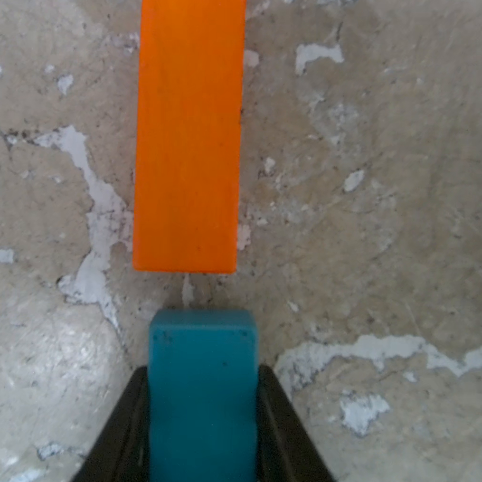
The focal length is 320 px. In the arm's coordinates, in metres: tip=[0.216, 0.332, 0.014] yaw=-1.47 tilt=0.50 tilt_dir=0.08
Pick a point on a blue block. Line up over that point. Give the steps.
Blue block: at (203, 346)
Where the gripper would land: (201, 385)
Gap right in the picture ≈ 0.000 m
Gap up in the picture ≈ 0.014 m
Picture right, in the arm's axes = (cos(yaw), sin(yaw)) = (cos(-1.47), sin(-1.47)) = (0.101, -0.995)
Picture up, in the arm's axes = (-sin(yaw), cos(yaw)) = (0.995, 0.101)
Move = gap right × picture right + gap up × picture up = 0.000 × (0.101, -0.995) + 0.014 × (0.995, 0.101) = (0.014, 0.001) m
Target = tip + move = (0.216, 0.332) + (0.014, 0.001) = (0.230, 0.333) m
Length of the move = √(0.014² + 0.001²) = 0.014 m
Lined up already (within 0.02 m)? 0.014 < 0.02, so yes
